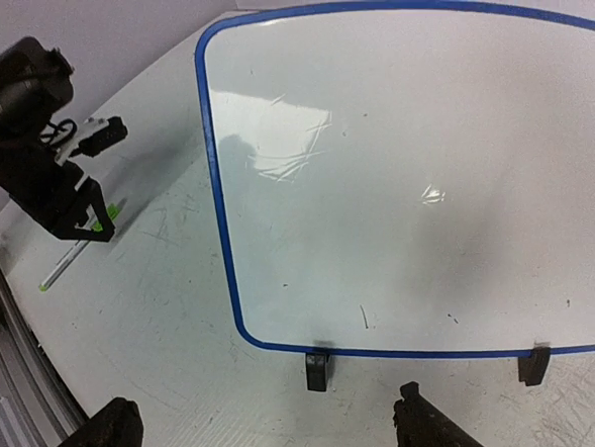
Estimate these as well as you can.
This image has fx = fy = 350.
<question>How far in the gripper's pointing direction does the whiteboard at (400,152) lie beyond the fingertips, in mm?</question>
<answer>Approx. 107 mm.</answer>
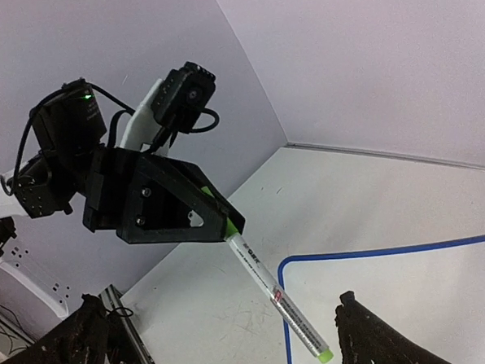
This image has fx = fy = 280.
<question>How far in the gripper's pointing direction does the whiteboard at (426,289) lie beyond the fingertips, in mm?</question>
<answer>Approx. 78 mm.</answer>
